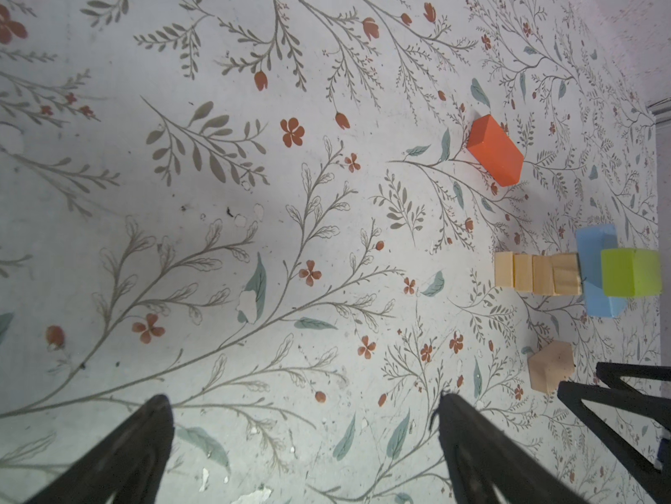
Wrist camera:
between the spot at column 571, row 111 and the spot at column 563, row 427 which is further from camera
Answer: spot at column 571, row 111
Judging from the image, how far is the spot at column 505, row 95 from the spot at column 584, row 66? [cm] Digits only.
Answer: 21.9
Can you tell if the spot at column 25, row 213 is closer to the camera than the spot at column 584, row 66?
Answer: yes
